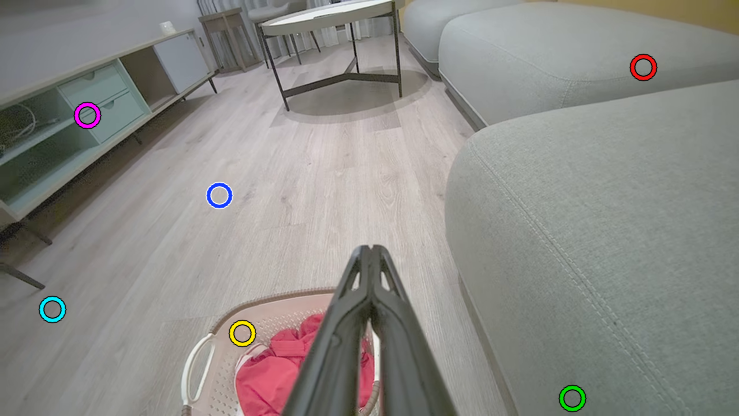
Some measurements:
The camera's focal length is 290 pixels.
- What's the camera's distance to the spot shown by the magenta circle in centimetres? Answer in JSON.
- {"value_cm": 135.5}
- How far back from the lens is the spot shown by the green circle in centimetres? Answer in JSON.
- {"value_cm": 25.3}
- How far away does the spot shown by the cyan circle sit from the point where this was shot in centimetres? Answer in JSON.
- {"value_cm": 84.3}
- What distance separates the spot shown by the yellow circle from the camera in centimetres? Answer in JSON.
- {"value_cm": 53.7}
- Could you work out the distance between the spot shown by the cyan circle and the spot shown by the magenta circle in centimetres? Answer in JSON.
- {"value_cm": 100.3}
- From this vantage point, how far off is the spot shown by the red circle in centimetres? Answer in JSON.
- {"value_cm": 57.5}
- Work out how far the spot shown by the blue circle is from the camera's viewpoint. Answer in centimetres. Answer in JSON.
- {"value_cm": 117.0}
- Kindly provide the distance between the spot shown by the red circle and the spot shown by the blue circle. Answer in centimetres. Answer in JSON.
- {"value_cm": 135.0}
